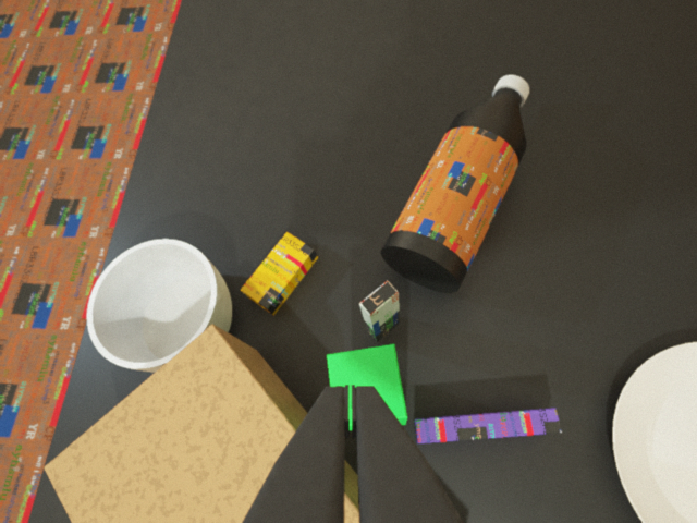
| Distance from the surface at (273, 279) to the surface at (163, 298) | 0.11 metres |
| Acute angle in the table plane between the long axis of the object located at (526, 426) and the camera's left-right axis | 4 deg |
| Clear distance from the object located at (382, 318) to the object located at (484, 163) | 0.03 metres |
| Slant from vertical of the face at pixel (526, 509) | 90 deg |
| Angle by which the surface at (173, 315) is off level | 0 deg |
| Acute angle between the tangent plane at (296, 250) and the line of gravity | 90 deg |
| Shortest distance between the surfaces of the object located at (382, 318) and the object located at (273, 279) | 0.08 metres |
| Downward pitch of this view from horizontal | 67 deg |
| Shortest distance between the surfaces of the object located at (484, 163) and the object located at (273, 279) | 0.06 metres |
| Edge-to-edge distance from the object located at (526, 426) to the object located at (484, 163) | 0.09 metres |
